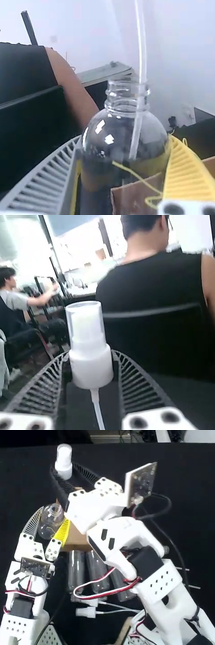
Give the depth of the spot at pixel [37, 15] relative to the camera. I need it in cm.
=> Depth: 164 cm.
How much extra depth does the spot at pixel [118, 56] have over the spot at pixel [189, 156] (cm)?
=> 163 cm more distance.
Compute the depth of the spot at pixel [81, 59] in camera coordinates. I need it in cm.
=> The depth is 174 cm.
